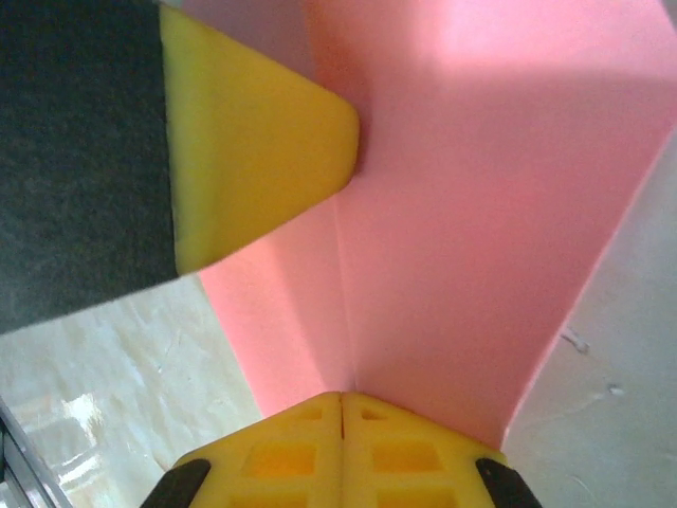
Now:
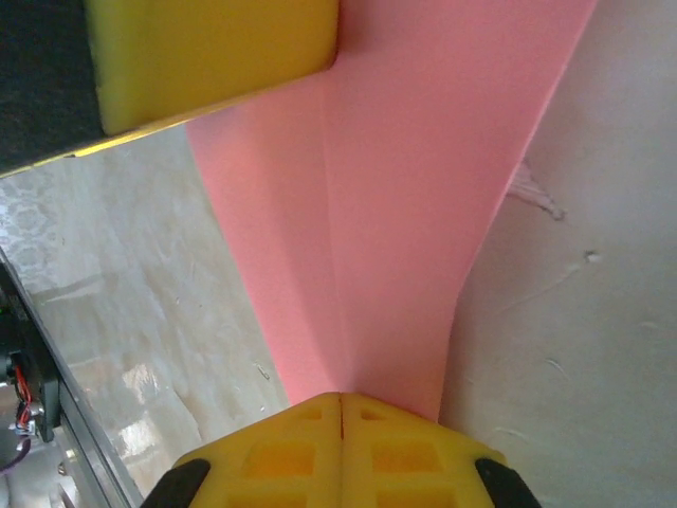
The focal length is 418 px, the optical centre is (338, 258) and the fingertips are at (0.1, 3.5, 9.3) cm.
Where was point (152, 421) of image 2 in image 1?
[122, 488]
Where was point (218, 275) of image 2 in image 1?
[209, 349]
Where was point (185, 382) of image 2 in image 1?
[169, 453]
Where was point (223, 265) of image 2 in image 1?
[216, 340]
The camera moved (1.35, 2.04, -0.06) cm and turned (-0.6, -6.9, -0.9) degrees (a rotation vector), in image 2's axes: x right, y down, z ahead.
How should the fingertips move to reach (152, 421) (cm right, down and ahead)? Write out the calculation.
Match in image 1: (122, 488)
Lens distortion: small
With the camera's turn undone = (122, 488) rotated by (0.6, 6.9, 0.9) degrees = (180, 468)
Shift in y = 468 - 421 = 47 px
Pixels from centre = 468 - 258 = 210 px
Depth = (focal length × move down - pixels from centre × move ahead) / shift = (418 × 2.04 - 210 × (-0.06)) / 47 = (852.72 - (-12.6)) / 47 = 865.32 / 47 = 18.4 cm
Right of the camera ≈ -8.3 cm
Down from the camera ≈ 7.3 cm
From the fingertips = (right, down, depth) - fingertips = (-8.3, 7.3, 18.4) - (0.1, 3.5, 9.3) = (-8.4, 3.8, 9.1) cm
Between the fingers? no
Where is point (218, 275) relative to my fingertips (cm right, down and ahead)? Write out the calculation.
Match in image 1: (209, 349)
Lens distortion: small
With the camera's turn undone = (209, 349) rotated by (0.6, 6.9, 0.9) degrees = (261, 340)
Shift in y = 340 - 275 = 65 px
Pixels from centre = 340 - 258 = 82 px
Depth = (focal length × move down - pixels from centre × move ahead) / shift = (418 × 2.04 - 82 × (-0.06)) / 65 = (852.72 - (-4.92)) / 65 = 857.64 / 65 = 13.2 cm
Right of the camera = (x - centre x) × depth / focal length = (218 - 338) × 13.2 / 418 = -3.8 cm
Down from the camera = (y - centre y) × depth / focal length = (275 - 258) × 13.2 / 418 = 0.5 cm
From the fingertips = (right, down, depth) - fingertips = (-3.8, 0.5, 13.2) - (0.1, 3.5, 9.3) = (-3.9, -3.0, 3.9) cm
Between the fingers? no
